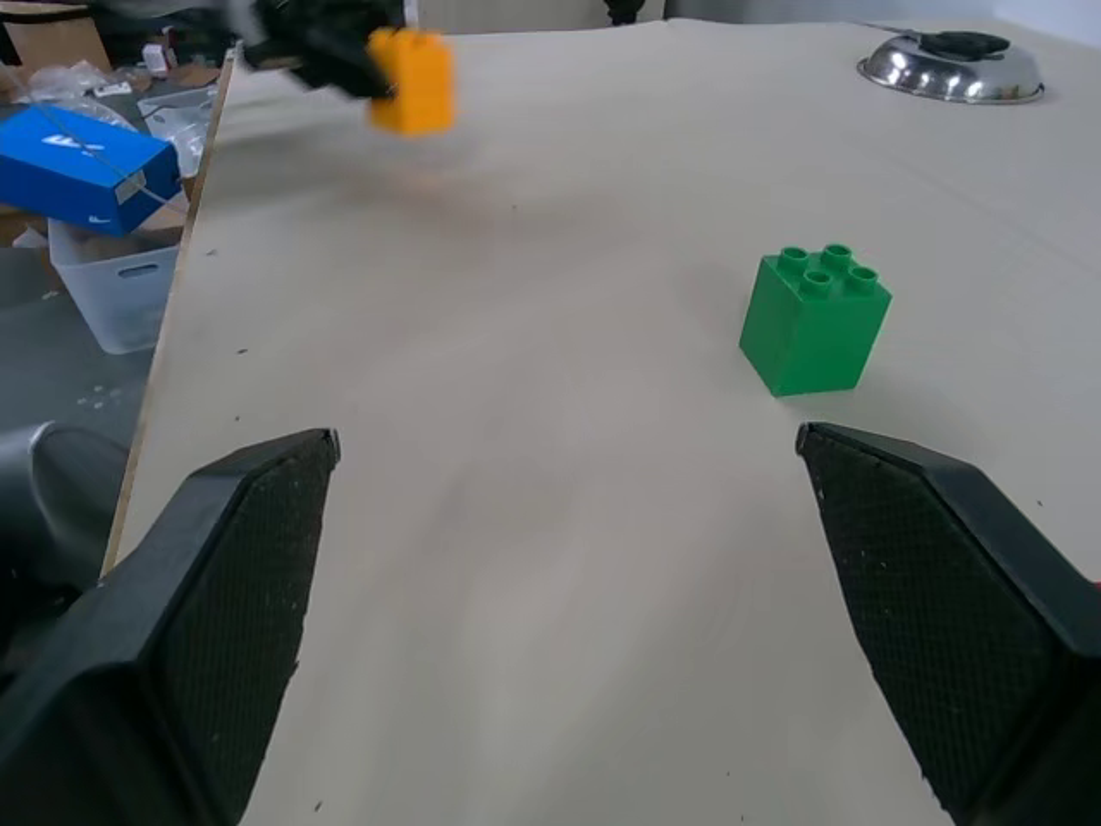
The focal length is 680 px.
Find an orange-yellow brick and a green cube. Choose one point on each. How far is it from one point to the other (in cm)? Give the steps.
Orange-yellow brick: at (415, 59), depth ~ 32.2 cm
Green cube: at (819, 305), depth ~ 21.1 cm
Difference across the image ~ 19.8 cm
Depth difference = 32.2 - 21.1 = 11.1 cm
Straight-line distance = sqrt(difference across the image**2 + depth difference**2) = sqrt(19.8**2 + 11.1**2) = 22.7 cm
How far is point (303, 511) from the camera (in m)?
0.088
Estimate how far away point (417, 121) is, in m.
0.342
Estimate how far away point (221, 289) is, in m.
0.283
